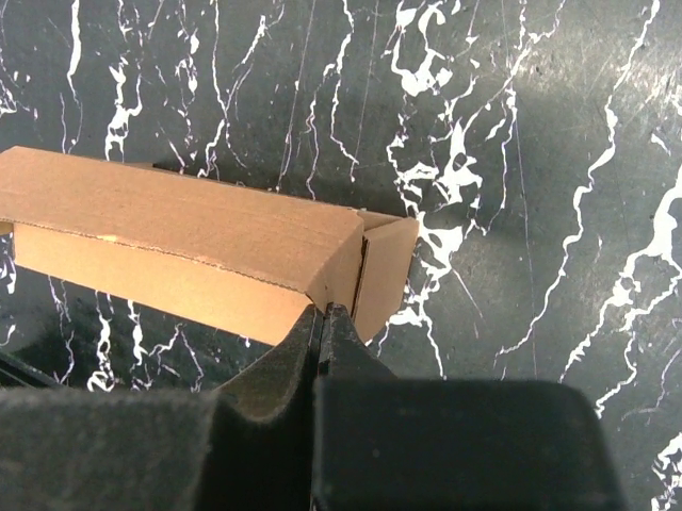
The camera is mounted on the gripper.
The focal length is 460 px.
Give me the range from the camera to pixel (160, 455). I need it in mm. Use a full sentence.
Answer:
Pixel (160, 455) is at a depth of 30 millimeters.
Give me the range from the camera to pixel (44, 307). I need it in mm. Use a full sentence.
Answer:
Pixel (44, 307) is at a depth of 390 millimeters.
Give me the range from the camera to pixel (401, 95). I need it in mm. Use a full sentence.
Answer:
Pixel (401, 95) is at a depth of 233 millimeters.
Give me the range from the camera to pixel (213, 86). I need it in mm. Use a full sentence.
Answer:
Pixel (213, 86) is at a depth of 271 millimeters.
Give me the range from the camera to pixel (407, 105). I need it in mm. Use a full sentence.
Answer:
Pixel (407, 105) is at a depth of 234 millimeters.
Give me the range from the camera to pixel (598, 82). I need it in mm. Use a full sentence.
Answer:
Pixel (598, 82) is at a depth of 200 millimeters.
